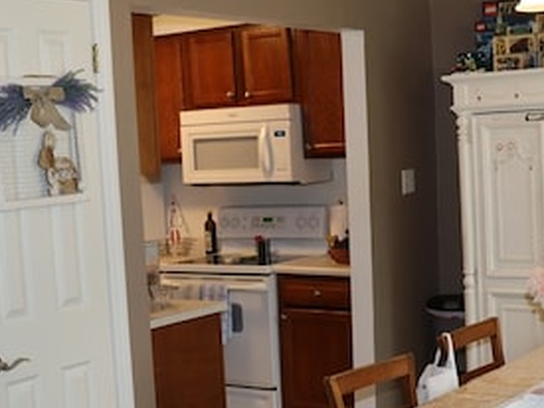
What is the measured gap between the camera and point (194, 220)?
6.96 metres

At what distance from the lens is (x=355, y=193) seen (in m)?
5.45

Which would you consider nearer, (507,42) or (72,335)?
(72,335)

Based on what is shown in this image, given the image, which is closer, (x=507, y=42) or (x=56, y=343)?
(x=56, y=343)

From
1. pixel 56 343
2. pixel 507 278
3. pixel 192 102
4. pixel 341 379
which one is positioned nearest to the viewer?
pixel 341 379

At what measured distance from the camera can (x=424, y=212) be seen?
19.4 feet

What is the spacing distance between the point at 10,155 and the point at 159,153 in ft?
8.97

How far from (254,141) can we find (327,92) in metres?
0.50

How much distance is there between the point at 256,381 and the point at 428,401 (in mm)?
2848

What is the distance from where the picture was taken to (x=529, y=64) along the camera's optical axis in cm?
517

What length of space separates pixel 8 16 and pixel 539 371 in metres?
2.03

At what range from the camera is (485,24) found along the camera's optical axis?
5442 millimetres

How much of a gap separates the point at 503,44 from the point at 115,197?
88.4 inches

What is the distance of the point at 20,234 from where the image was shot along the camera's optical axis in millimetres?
3519

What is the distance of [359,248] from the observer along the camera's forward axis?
5.47m

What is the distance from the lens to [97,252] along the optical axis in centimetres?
381

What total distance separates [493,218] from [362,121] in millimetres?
790

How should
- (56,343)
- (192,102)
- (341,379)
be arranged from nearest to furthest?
(341,379), (56,343), (192,102)

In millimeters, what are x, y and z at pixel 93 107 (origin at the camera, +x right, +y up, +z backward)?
(-612, 328, -3794)

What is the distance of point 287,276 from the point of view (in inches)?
231

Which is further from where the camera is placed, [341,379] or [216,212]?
[216,212]

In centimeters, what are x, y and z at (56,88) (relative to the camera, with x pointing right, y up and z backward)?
(-71, 38, -364)

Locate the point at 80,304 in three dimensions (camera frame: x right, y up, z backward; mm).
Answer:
(-660, -343, -3742)
